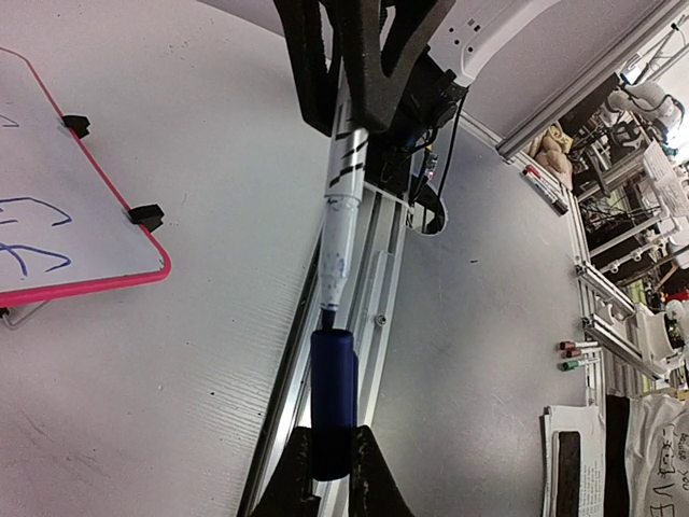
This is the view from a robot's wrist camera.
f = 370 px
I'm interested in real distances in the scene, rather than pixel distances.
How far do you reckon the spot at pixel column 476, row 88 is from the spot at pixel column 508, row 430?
Approx. 56.9 centimeters.
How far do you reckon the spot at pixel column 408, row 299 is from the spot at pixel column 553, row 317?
Approx. 30.9 centimeters.
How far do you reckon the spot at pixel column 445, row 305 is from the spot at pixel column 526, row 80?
Approx. 45.2 centimeters.
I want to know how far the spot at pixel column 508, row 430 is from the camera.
Approx. 39.1 centimeters.
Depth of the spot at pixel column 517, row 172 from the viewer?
Approx. 67.4 centimeters.
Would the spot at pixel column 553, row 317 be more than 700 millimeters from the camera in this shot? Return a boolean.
False
